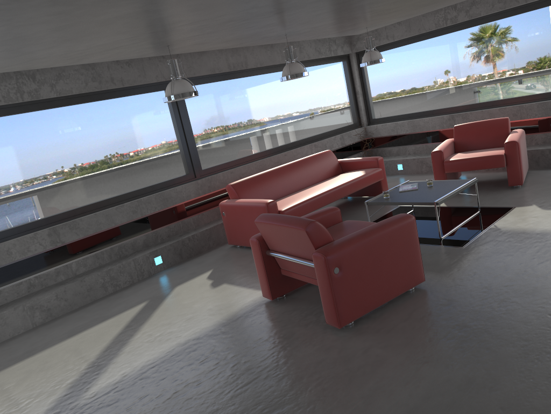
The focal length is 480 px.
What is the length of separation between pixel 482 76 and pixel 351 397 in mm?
6912

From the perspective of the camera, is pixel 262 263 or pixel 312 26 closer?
pixel 262 263

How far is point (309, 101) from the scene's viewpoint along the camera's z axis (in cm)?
898

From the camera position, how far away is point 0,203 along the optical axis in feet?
18.1

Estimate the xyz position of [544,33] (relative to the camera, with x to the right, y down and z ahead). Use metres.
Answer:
(4.11, -2.64, 7.28)

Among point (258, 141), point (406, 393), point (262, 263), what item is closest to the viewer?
point (406, 393)

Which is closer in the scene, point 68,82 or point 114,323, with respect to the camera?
point 114,323

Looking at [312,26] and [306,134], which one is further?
[306,134]

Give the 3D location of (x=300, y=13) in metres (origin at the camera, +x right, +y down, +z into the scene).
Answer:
(0.26, -1.97, 4.88)

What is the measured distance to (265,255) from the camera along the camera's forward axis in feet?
14.6

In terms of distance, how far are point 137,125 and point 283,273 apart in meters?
3.40

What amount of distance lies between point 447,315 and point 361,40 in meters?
7.03

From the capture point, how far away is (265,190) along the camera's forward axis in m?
6.91

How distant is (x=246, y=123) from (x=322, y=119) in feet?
6.27

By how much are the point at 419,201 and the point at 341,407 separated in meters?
3.06

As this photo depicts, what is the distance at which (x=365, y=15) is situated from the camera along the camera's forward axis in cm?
607

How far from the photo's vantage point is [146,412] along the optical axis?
3.25 metres

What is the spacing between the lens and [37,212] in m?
5.79

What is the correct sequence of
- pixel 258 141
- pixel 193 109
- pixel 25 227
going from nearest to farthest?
1. pixel 25 227
2. pixel 193 109
3. pixel 258 141

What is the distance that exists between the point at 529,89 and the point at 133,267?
6.65 m

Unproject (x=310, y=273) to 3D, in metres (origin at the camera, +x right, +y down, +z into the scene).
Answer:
(0.30, 0.57, 4.10)

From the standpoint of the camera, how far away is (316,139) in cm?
906

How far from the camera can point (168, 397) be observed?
11.1ft
